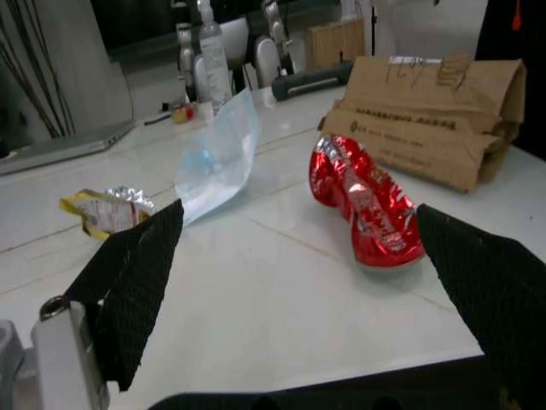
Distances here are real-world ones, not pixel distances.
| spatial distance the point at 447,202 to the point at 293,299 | 16.4 cm |
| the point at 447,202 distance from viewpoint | 25.5 cm |
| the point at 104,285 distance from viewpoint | 7.5 cm |
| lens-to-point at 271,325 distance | 19.2 cm |
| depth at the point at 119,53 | 215.7 cm |
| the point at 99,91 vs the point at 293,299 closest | The point at 293,299 |
